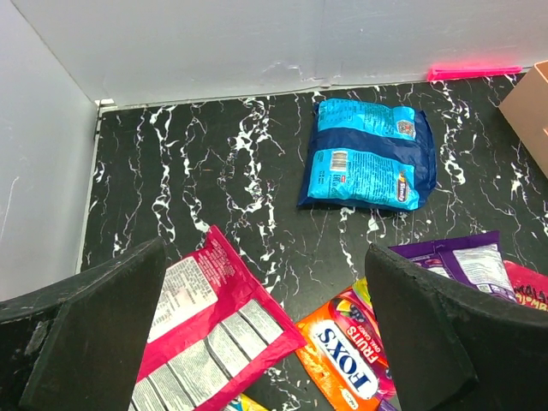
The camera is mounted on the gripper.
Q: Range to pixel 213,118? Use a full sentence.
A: The photo places pixel 213,118 at a depth of 57 cm.
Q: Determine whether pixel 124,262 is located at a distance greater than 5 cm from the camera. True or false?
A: True
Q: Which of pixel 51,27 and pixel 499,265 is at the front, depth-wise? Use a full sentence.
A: In the depth comparison of pixel 51,27 and pixel 499,265, the closer one is pixel 499,265.
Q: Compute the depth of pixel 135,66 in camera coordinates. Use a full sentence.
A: The camera is separated from pixel 135,66 by 53 cm.
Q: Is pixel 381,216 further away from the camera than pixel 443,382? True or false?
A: True
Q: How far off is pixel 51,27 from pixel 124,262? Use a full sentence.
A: The segment joining pixel 124,262 and pixel 51,27 has a length of 51 cm.
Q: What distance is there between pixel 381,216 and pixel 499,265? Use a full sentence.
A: Taking depth into account, pixel 381,216 and pixel 499,265 are 15 cm apart.
